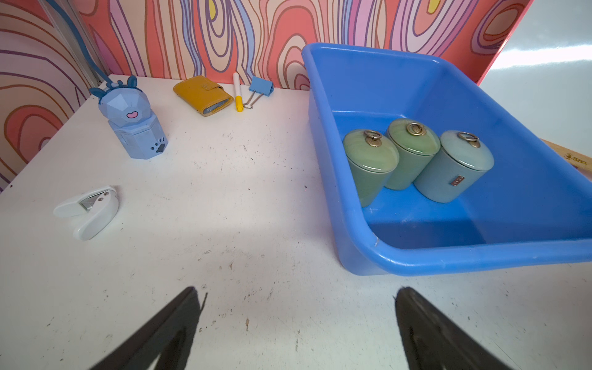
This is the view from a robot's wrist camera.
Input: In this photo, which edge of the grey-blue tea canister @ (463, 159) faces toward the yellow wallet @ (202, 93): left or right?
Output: Left
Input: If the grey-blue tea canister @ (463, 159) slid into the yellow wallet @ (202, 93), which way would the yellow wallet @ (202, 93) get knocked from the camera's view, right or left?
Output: Left
